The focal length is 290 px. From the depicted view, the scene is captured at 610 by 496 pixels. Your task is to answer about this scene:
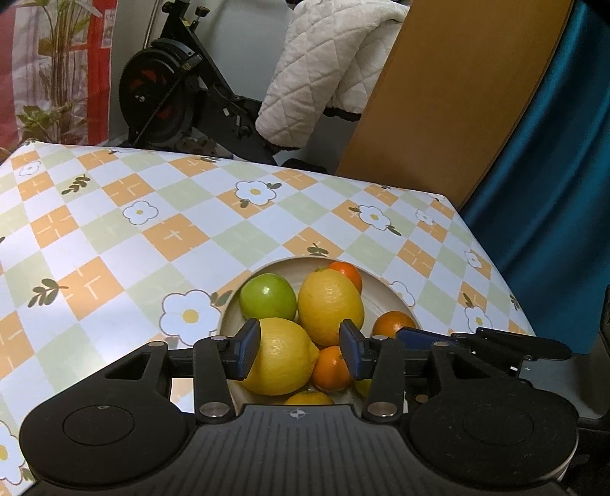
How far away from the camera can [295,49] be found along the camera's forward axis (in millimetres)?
595

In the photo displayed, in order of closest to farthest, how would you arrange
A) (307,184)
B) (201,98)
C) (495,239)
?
(307,184)
(495,239)
(201,98)

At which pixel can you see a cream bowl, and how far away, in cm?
[376,294], 28.7 cm

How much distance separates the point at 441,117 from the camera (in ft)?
1.586

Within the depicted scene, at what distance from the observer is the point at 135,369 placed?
0.082 m

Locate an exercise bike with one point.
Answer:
(172, 95)

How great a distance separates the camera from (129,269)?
0.781 ft

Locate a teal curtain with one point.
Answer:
(553, 172)

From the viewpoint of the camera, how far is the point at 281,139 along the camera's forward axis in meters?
0.734

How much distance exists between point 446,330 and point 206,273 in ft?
0.913

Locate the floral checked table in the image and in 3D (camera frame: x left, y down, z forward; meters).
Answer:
[153,237], at (0.152, -0.022, 0.272)

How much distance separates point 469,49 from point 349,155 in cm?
37.3

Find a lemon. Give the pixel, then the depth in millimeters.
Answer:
[280,357], 176 millimeters

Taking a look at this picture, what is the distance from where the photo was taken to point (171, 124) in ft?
3.319

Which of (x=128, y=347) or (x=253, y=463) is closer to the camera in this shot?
(x=253, y=463)

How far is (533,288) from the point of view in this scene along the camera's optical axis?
44.0 cm

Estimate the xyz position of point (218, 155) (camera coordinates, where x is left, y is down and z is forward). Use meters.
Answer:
(0.376, -0.485, 1.250)

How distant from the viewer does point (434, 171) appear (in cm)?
56.8

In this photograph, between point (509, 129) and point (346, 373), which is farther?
point (509, 129)

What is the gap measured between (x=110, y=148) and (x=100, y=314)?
0.997 ft

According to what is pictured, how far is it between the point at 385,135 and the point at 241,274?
18.35 inches

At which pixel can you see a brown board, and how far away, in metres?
(439, 95), 0.456 metres

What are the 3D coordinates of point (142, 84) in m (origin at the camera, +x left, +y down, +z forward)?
(0.650, -0.730, 0.898)
